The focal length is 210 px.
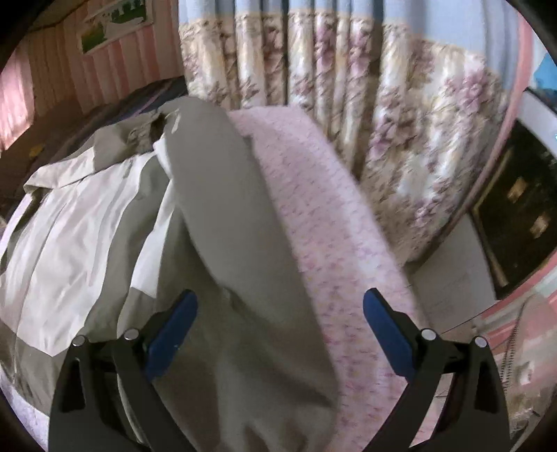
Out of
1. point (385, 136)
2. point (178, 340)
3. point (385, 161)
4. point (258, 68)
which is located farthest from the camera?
point (385, 161)

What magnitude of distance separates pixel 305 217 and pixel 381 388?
0.159m

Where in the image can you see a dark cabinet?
[519, 209]

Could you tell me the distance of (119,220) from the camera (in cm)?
20.0

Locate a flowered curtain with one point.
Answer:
(400, 122)

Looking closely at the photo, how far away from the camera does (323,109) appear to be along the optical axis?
0.436m

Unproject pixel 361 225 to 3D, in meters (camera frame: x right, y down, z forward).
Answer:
(0.078, -0.003, 0.190)

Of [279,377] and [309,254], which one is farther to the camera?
[309,254]

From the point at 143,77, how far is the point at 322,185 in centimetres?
338.7

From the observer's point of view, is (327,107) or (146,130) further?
(327,107)

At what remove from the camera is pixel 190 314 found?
93mm

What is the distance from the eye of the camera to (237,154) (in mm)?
155

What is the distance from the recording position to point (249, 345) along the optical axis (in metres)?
0.124

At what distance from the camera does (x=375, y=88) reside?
0.371m

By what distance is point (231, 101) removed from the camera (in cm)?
41.2

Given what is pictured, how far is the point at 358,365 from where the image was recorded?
0.114 m

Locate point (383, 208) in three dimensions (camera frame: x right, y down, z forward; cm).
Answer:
(36.2, -7.0, 67.9)

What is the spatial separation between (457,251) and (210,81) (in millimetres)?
979

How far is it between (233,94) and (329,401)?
527 millimetres
